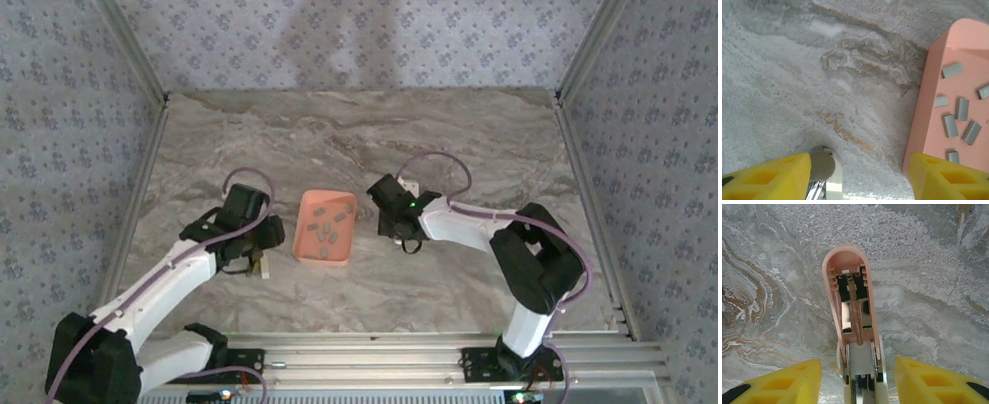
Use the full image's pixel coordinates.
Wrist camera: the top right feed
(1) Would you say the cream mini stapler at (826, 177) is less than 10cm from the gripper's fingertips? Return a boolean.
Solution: true
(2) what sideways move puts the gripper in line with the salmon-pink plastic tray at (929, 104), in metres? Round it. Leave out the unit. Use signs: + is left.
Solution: -0.07
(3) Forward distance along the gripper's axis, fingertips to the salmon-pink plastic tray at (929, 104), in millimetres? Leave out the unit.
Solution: 69
